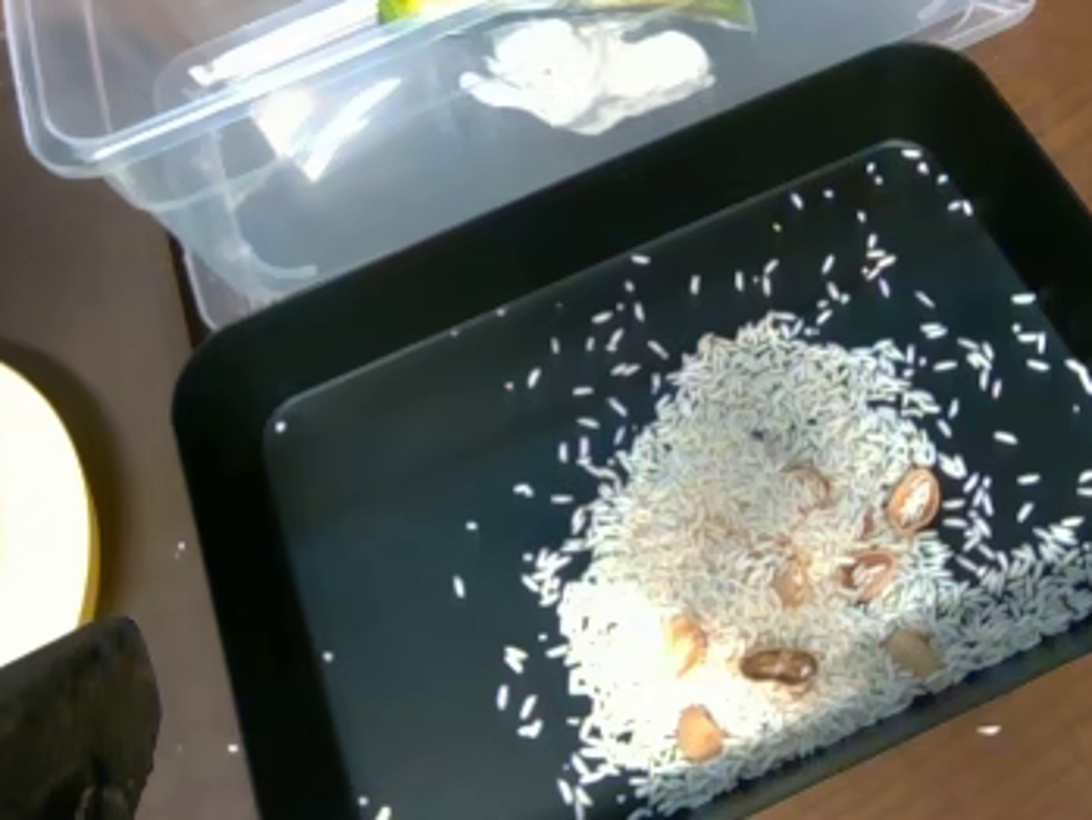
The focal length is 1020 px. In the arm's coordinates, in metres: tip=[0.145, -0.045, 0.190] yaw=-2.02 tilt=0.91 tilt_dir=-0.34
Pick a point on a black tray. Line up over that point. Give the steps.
Black tray: at (361, 439)
Going straight down, the gripper lands at: (742, 805)
Offset right in the image ≈ -0.119 m
Offset up in the image ≈ 0.108 m
Image right, in the arm's axes = (cos(yaw), sin(yaw)) = (cos(-2.02), sin(-2.02)) = (-0.434, -0.901)
Image up, in the arm's axes = (-sin(yaw), cos(yaw)) = (0.901, -0.434)
Move = offset right · image right + offset up · image up = -0.119 · (-0.434, -0.901) + 0.108 · (0.901, -0.434) = (0.149, 0.060) m
New position = tip + move = (0.145, -0.045) + (0.149, 0.060) = (0.294, 0.015) m
Length of the move = √(0.149² + 0.060²) = 0.161 m
Lined up before moving (within 0.02 m)? 0.161 ≥ 0.02, so no
